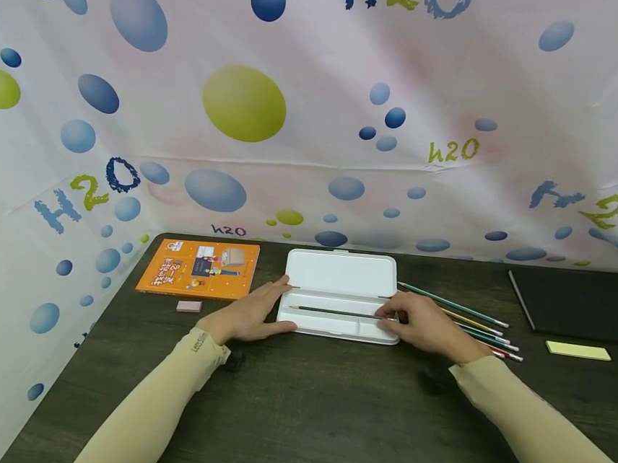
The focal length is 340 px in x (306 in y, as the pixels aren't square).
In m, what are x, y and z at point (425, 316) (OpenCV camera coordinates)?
(0.165, 0.136, 0.526)

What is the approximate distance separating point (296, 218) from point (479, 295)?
366 mm

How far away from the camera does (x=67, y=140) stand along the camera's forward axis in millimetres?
509

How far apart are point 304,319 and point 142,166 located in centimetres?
43.2

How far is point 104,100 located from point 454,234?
654mm

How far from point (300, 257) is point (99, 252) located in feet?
1.333

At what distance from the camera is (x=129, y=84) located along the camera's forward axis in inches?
18.32

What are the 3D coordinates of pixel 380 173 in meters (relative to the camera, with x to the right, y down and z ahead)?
(0.110, -0.102, 0.551)

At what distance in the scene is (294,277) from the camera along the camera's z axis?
2.149 feet

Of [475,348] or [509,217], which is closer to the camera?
[475,348]

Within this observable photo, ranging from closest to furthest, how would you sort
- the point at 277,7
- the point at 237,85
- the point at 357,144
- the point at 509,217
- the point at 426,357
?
the point at 277,7, the point at 237,85, the point at 357,144, the point at 426,357, the point at 509,217

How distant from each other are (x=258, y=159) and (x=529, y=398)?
1.579 ft

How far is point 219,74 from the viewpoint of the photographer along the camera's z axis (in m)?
0.432

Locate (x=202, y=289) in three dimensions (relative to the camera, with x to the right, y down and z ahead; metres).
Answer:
(-0.206, 0.124, 0.636)

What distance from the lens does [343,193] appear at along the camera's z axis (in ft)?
1.969

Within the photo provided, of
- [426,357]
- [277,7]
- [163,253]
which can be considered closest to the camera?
[277,7]

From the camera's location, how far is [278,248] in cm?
76.6

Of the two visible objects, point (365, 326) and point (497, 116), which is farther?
point (365, 326)

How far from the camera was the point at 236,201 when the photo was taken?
0.654 metres

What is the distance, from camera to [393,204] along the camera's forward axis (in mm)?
609

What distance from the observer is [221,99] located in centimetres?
47.7

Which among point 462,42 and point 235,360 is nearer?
point 462,42

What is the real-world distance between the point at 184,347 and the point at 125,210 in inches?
14.56
